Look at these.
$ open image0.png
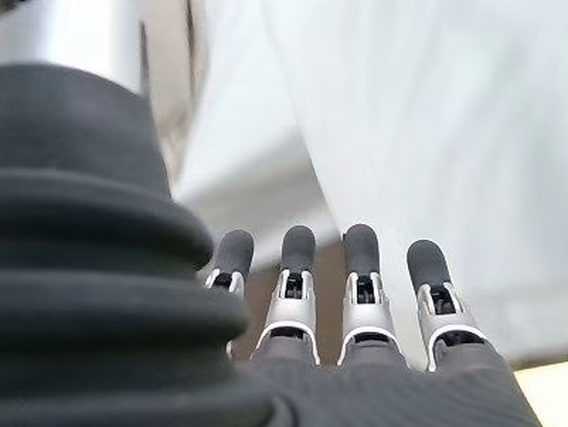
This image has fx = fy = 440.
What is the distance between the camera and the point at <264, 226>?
55.1 cm
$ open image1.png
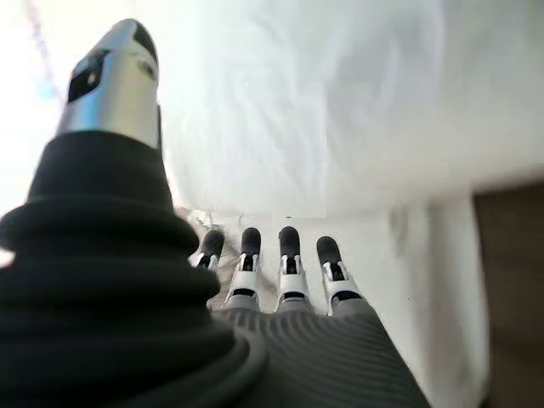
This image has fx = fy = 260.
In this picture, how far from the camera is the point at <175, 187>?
106.6 cm
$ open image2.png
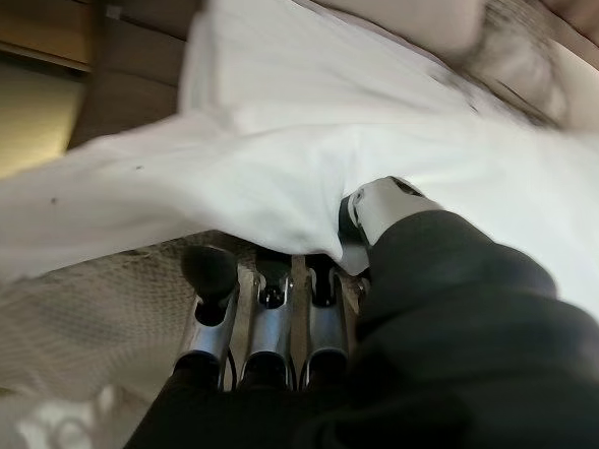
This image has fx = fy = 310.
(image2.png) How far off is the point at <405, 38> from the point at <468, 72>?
19.9 cm
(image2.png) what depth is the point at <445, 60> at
80.0 cm
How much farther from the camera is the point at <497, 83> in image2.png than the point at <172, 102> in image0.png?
26.5 cm
